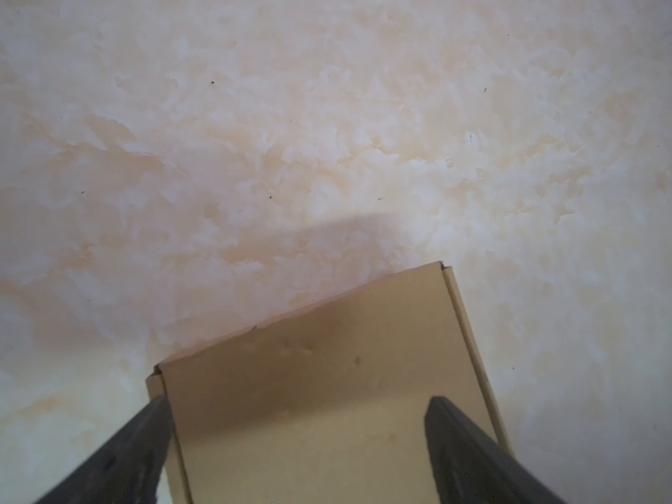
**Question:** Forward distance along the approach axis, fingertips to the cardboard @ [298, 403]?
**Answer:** About 24 mm, forward only.

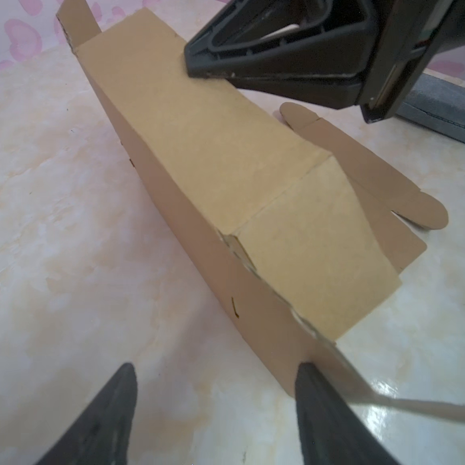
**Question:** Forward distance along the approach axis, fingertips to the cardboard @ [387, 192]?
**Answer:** About 214 mm, forward only.

